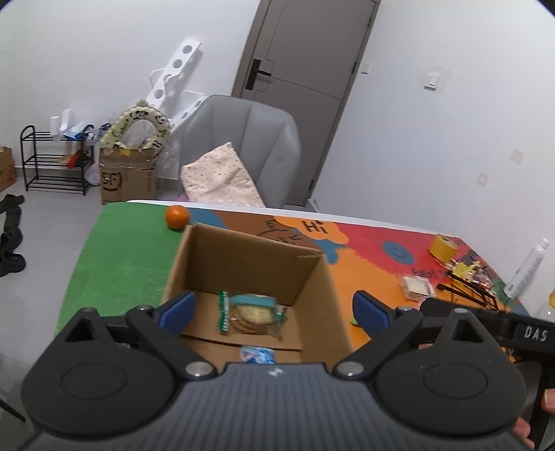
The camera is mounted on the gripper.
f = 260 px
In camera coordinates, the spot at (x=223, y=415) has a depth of 0.04m.
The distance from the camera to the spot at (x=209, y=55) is 1.43m.
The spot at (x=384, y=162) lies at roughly 1.44m from the camera.
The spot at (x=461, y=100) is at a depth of 0.88m.
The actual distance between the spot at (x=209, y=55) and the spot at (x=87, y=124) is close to 1.00m.
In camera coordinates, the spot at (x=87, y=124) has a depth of 1.38m.
